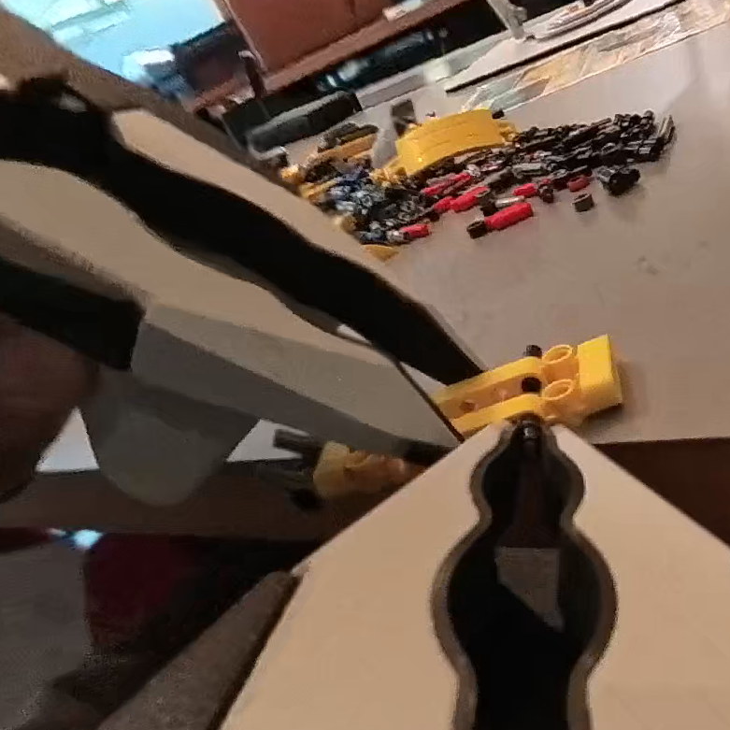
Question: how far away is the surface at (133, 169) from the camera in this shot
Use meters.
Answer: 0.187 meters

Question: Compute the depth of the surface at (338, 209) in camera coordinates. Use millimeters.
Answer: 452 millimeters

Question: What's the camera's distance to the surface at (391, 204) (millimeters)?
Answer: 394 millimeters

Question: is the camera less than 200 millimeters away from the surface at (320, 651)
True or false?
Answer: True

